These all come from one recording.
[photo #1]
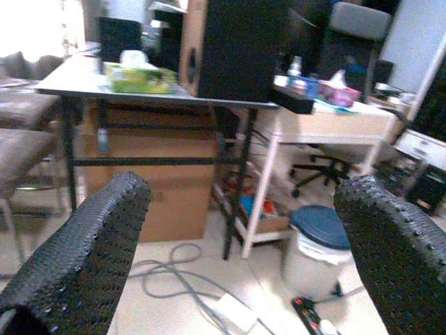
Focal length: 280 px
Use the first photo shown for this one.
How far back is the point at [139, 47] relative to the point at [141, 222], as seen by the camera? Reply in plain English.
Estimated 34.1 inches.
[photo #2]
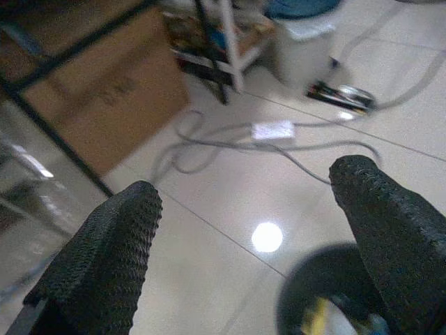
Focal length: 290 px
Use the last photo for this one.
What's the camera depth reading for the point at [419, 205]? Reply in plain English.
Estimated at 2.6 inches.
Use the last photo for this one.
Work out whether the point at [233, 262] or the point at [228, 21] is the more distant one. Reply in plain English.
Farther: the point at [228, 21]
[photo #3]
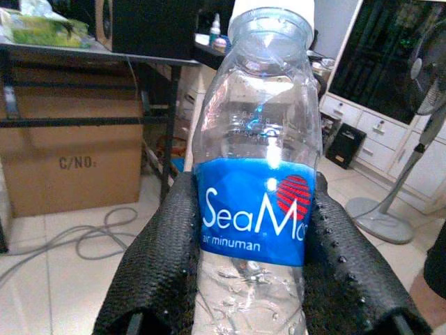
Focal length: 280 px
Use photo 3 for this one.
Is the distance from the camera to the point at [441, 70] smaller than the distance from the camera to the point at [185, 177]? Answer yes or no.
No.
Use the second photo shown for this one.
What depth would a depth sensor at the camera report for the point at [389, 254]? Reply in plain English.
Maybe 2.8 inches.
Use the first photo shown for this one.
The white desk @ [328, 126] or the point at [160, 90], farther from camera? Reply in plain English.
The white desk @ [328, 126] is the farther one.
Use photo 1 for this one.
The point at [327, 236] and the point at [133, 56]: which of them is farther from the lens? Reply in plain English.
Probably the point at [327, 236].
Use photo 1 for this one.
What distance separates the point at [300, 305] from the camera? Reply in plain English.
Maybe 40.4 inches.
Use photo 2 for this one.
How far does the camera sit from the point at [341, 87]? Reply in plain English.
Looks like 40.1 inches.
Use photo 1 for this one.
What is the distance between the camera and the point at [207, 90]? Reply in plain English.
Approximately 33.8 inches.
